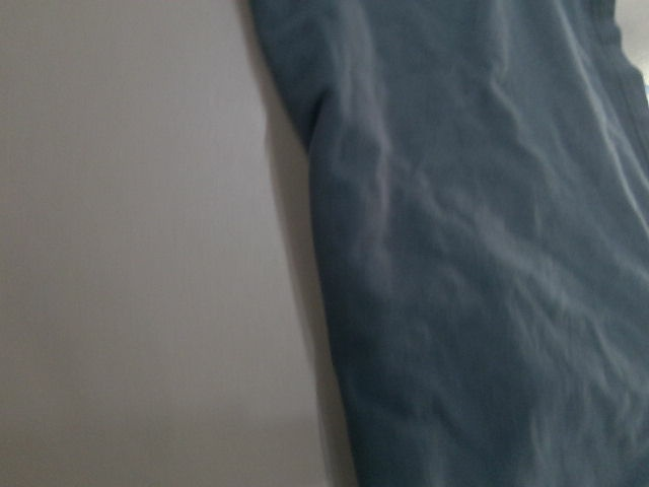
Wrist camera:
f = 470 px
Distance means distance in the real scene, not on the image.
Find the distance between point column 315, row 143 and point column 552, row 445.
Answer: 17.3 centimeters
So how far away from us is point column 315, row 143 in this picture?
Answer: 21.0 centimeters
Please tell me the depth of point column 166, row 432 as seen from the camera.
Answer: 15.0 centimeters
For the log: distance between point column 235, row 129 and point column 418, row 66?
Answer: 11.9 centimeters
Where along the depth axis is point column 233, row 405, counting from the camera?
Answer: 16.3 centimeters
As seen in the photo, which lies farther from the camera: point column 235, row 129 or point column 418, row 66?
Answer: point column 418, row 66
